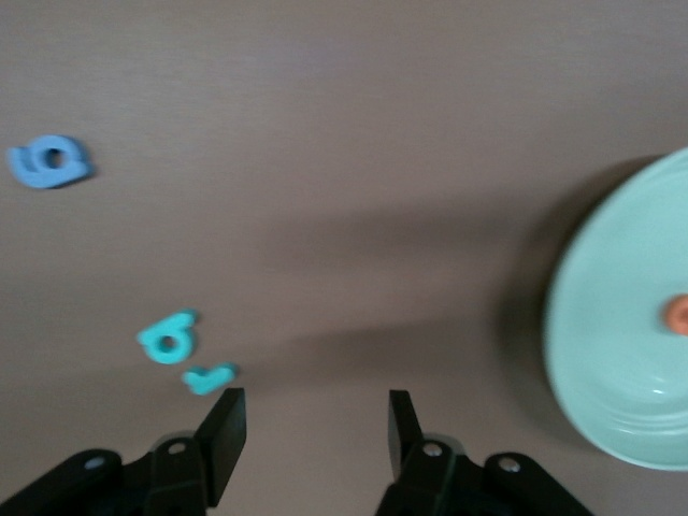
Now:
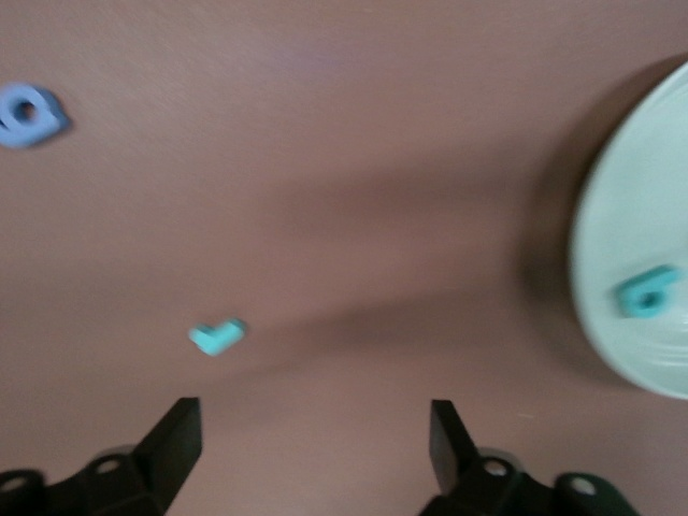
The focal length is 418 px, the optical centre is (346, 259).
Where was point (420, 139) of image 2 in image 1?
[412, 209]
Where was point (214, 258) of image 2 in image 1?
[213, 302]
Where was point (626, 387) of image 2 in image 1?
[588, 446]
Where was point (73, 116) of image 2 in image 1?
[97, 165]
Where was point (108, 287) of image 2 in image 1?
[108, 322]
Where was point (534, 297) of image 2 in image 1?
[507, 357]
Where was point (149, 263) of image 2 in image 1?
[151, 303]
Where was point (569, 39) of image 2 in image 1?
[545, 134]
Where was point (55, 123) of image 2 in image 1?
[80, 170]
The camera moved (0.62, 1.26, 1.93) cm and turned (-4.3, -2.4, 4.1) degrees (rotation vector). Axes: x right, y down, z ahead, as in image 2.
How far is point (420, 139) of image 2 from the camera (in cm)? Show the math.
In image 1: (412, 209)
Lens distortion: small
Without the rotation = (412, 209) rotated by (4.3, 2.4, -4.1) degrees = (426, 171)
Disparity in y = 171 - 139 = 32 px
Pixels from centre = 171 - 259 = -88 px
Depth = (focal length * move down - pixels from centre * move ahead) / disparity = (418 * 1.26 - (-88) * 1.93) / 32 = (526.68 - (-169.84)) / 32 = 696.52 / 32 = 21.8 cm
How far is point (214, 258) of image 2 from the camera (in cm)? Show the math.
In image 1: (213, 302)
Lens distortion: small
Without the rotation = (213, 302) rotated by (4.3, 2.4, -4.1) degrees = (235, 279)
Disparity in x = 235 - 214 = 21 px
Pixels from centre = 235 - 346 = -111 px
Depth = (focal length * move right - pixels from centre * move ahead) / disparity = (418 * 0.62 - (-111) * 1.93) / 21 = (259.16 - (-214.23)) / 21 = 473.39 / 21 = 22.5 cm
